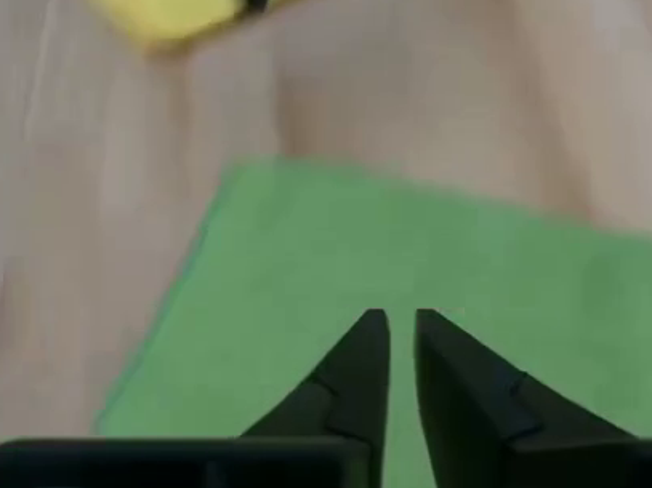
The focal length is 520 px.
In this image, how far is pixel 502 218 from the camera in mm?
234

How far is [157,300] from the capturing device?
24.0 cm

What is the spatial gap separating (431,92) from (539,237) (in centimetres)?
9.6

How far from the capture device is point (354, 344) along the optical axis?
8.6cm

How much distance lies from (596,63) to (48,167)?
29.3 cm

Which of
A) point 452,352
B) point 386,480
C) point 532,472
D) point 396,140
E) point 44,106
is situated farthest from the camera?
point 44,106

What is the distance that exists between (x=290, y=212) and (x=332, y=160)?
0.034m

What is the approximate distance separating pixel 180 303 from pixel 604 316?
183 mm

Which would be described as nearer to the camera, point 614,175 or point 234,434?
point 234,434

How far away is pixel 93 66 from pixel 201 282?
0.158 meters

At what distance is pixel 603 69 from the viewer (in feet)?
0.856

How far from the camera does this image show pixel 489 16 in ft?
0.938

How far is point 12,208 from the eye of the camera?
0.891 feet

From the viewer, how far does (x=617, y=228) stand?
0.224 metres

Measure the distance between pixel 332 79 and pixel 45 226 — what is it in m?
0.164

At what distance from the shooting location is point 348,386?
0.071 metres

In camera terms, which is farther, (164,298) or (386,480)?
(164,298)

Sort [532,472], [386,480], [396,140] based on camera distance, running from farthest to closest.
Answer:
[396,140] > [386,480] > [532,472]

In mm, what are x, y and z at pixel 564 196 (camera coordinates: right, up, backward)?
(111, 22, -234)

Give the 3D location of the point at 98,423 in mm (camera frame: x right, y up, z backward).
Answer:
(-93, -74, -220)

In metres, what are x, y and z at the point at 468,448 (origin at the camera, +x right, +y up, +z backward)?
(0.021, -0.029, -0.073)

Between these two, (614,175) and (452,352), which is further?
(614,175)

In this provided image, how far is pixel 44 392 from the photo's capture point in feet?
0.750
